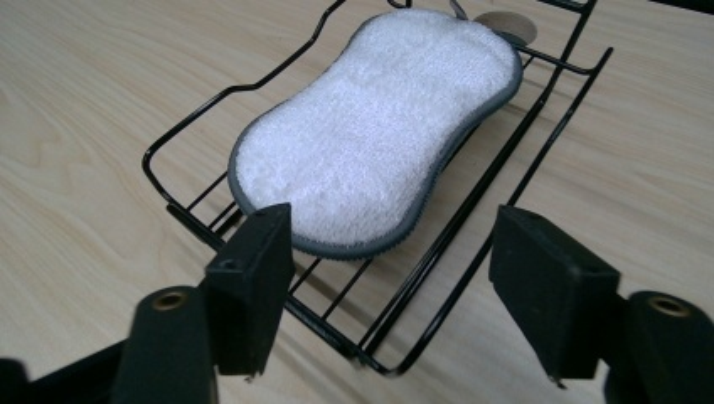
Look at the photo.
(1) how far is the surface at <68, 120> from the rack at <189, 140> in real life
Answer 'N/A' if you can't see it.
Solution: Approximately 10.5 centimeters.
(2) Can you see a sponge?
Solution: Yes.
